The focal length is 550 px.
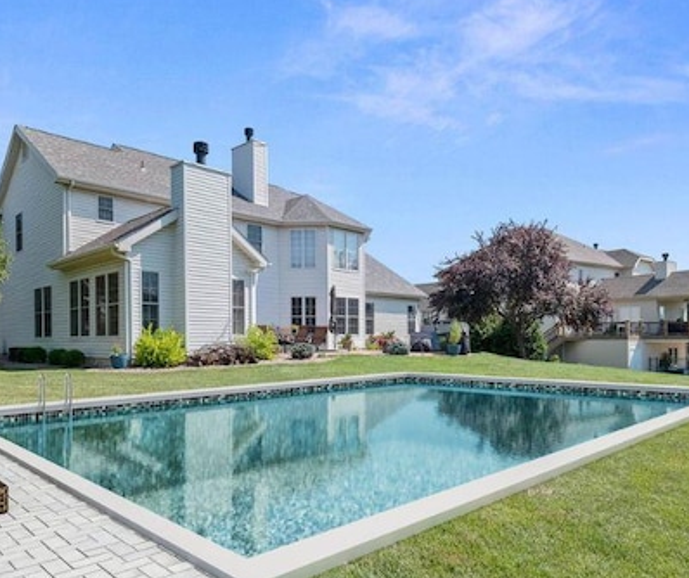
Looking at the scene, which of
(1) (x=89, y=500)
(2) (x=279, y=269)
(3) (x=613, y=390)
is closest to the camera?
(1) (x=89, y=500)

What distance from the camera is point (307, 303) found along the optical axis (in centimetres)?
2570

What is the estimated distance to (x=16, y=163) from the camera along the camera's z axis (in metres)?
22.5

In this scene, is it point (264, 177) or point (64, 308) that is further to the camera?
point (264, 177)

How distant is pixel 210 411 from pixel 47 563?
8.61 m

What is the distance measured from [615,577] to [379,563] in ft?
4.98

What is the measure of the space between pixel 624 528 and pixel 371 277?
26.0 meters

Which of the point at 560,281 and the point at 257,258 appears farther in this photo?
the point at 560,281

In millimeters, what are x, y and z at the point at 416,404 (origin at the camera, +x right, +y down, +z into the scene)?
(1783, 2927, 13845)

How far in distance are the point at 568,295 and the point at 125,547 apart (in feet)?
92.6

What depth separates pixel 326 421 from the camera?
11.4 m

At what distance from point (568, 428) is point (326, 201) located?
65.9 ft

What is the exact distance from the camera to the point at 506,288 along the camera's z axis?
94.3 ft

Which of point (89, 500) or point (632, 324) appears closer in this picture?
point (89, 500)

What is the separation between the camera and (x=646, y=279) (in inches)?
1586

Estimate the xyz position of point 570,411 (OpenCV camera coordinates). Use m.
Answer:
(5.42, 2.99, 13.56)

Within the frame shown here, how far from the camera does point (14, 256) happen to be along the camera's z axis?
23.0m

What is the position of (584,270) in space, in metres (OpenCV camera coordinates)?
(18.01, -1.23, 43.34)

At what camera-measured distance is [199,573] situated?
341cm

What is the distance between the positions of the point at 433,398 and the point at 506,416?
2.48m

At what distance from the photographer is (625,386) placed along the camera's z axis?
51.5 feet

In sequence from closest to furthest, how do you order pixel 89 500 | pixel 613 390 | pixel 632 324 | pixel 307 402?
1. pixel 89 500
2. pixel 307 402
3. pixel 613 390
4. pixel 632 324

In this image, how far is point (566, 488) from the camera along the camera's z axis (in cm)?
555
